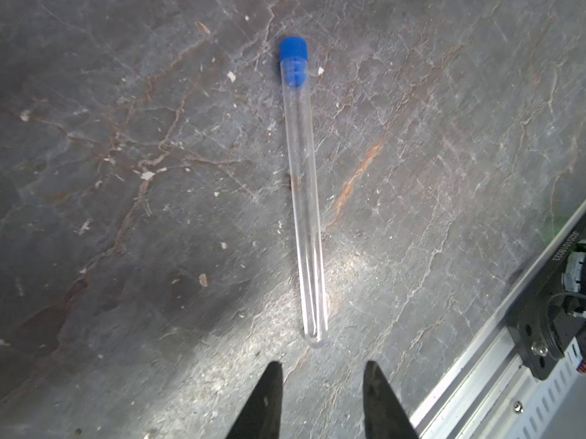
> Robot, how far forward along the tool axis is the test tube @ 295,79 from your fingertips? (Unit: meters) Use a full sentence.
The approach-axis offset between the TCP and the test tube @ 295,79 is 0.105 meters.
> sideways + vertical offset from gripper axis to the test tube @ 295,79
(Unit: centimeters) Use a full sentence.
In the end effector's frame, pointing the fingers straight at the test tube @ 295,79 calls for a shift of 1.3 centimeters to the left and 8.5 centimeters up.
